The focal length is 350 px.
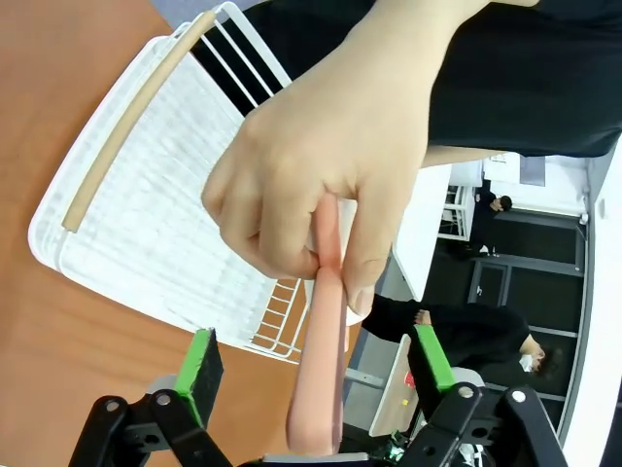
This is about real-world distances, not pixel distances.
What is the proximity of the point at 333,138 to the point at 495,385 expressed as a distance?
478.2 cm

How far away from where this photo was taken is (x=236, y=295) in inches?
22.51

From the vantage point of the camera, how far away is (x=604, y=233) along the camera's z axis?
3.48 m

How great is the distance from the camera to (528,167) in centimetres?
407.7

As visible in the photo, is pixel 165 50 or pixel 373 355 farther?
pixel 373 355

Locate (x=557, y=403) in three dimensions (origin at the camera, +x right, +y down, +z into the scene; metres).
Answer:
(3.161, 2.099, 3.366)

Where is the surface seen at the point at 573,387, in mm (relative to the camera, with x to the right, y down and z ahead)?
(3297, 1858, 3241)

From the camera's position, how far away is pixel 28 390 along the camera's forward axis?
278 mm

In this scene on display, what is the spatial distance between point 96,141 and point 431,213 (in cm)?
148.4

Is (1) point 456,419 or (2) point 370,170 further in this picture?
(2) point 370,170

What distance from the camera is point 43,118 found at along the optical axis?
27.6cm

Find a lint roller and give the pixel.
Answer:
[324, 331]

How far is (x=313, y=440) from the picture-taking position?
0.301 ft

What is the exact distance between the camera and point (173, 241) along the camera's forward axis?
453 millimetres

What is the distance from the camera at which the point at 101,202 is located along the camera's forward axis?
1.162 ft

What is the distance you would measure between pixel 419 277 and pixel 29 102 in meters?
1.50

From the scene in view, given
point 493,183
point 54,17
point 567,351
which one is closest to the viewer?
point 54,17

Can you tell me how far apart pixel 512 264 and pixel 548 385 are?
5.705 feet
